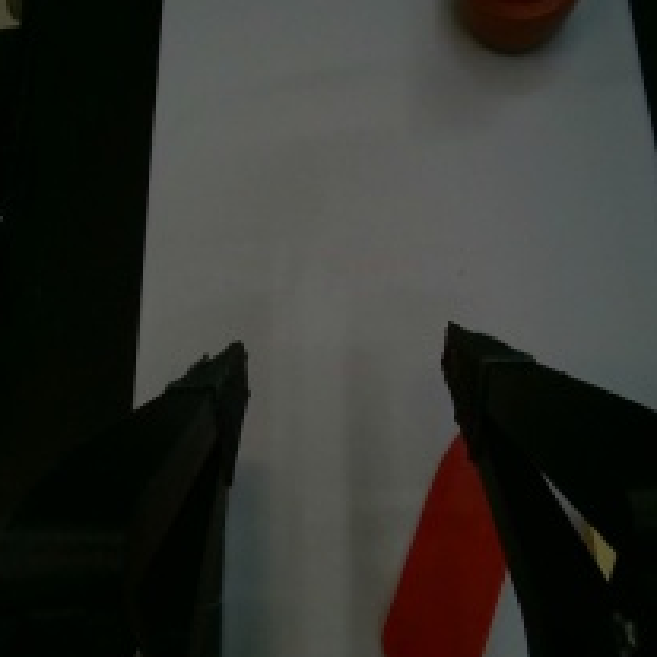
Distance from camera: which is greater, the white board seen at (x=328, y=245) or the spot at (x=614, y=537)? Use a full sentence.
When the white board seen at (x=328, y=245) and the spot at (x=614, y=537) are compared by camera distance, the farther is the white board seen at (x=328, y=245).
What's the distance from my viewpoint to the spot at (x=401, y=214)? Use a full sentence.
The spot at (x=401, y=214) appears at a camera distance of 27.7cm.
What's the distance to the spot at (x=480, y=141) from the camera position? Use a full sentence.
The distance from the camera to the spot at (x=480, y=141) is 27.7cm.
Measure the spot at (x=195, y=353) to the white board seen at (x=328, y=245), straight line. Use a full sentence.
Taking depth into account, the spot at (x=195, y=353) and the white board seen at (x=328, y=245) are 8.9cm apart.
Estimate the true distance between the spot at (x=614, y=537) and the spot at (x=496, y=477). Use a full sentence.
Between the spot at (x=614, y=537) and the spot at (x=496, y=477), the distance is 4.2cm.
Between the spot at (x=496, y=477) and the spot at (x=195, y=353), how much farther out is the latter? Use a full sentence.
The additional distance from the camera to the spot at (x=195, y=353), beyond the spot at (x=496, y=477), is 16.5cm.
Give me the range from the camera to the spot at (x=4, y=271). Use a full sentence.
The scene depth at the spot at (x=4, y=271) is 32.0cm.
